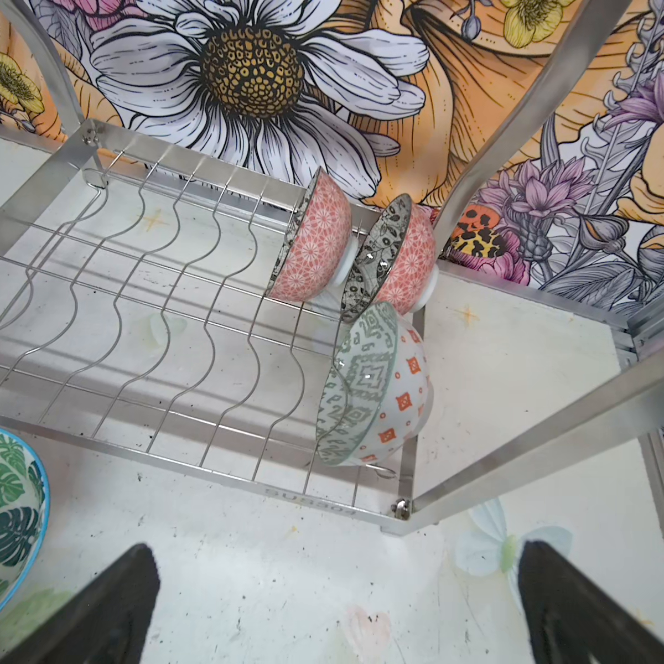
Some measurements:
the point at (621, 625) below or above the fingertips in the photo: Below
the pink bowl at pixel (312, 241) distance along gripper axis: 231 mm
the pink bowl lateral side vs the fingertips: Left
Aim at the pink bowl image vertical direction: Up
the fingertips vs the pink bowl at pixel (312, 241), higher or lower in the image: Lower
